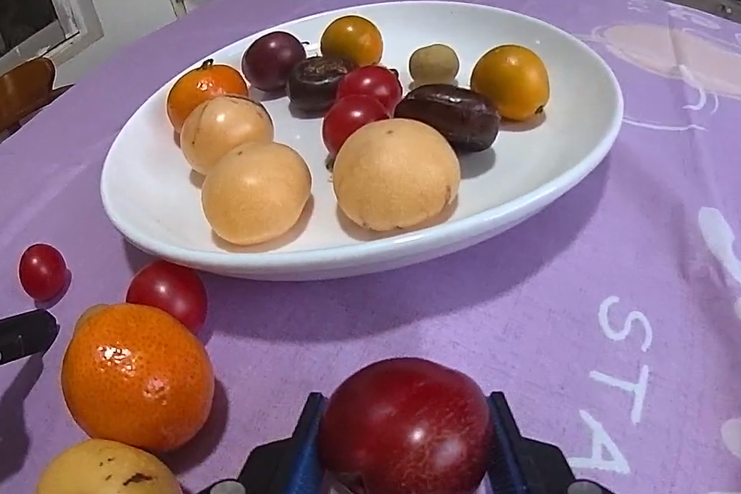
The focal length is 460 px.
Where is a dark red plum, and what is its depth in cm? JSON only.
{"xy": [405, 437], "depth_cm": 9.2}
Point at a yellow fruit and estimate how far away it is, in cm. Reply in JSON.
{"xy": [109, 489], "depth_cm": 8.4}
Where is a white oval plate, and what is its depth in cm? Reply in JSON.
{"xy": [585, 152], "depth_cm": 15.0}
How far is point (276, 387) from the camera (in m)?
0.144
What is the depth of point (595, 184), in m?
0.192
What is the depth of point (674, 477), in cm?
11.0
